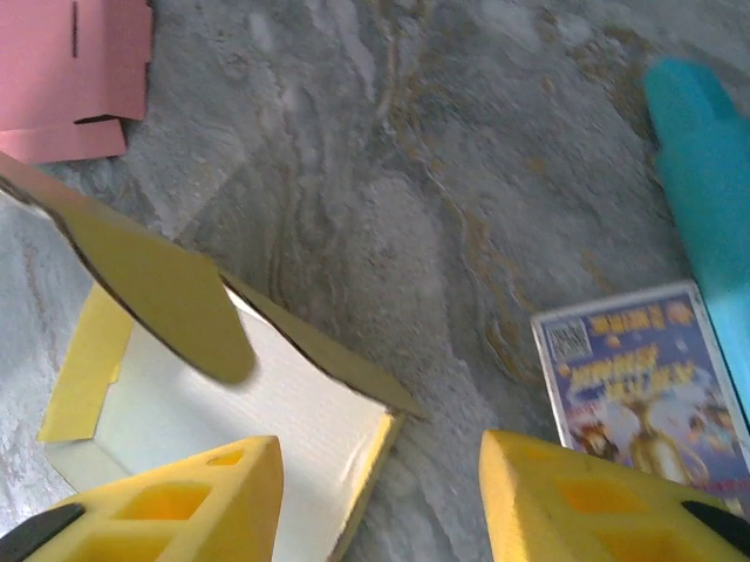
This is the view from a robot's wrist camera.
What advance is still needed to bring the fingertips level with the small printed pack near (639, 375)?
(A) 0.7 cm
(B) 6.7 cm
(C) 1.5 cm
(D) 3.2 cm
(B) 6.7 cm
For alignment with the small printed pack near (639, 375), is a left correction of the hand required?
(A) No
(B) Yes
(A) No
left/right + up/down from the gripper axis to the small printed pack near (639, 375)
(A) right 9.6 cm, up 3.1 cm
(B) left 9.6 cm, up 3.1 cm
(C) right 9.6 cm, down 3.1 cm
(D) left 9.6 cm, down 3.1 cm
(C) right 9.6 cm, down 3.1 cm
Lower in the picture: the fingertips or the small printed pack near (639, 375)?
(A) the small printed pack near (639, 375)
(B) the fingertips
(B) the fingertips
